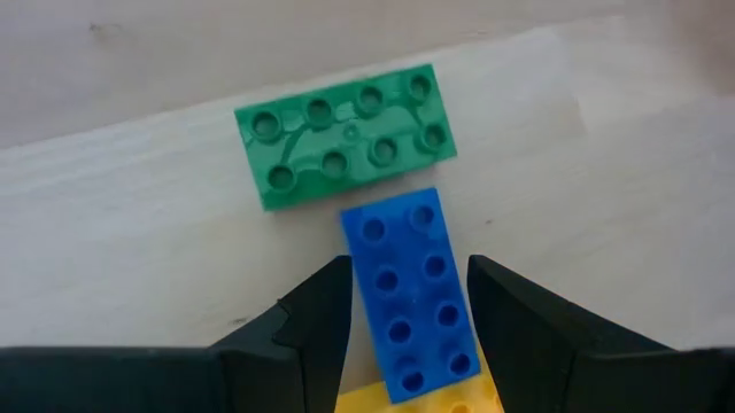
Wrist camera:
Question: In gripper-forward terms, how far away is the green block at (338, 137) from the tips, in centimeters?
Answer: Estimated 2.3 centimetres.

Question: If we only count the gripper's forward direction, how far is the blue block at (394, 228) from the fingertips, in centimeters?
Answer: 1.2 centimetres more.

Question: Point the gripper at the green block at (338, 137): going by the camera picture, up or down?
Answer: Up.

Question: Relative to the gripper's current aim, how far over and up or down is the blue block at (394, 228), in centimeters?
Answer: Just 0.3 centimetres left and 0.9 centimetres up.

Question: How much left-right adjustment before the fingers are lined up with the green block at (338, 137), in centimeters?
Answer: Best guess: 2.1 centimetres left.

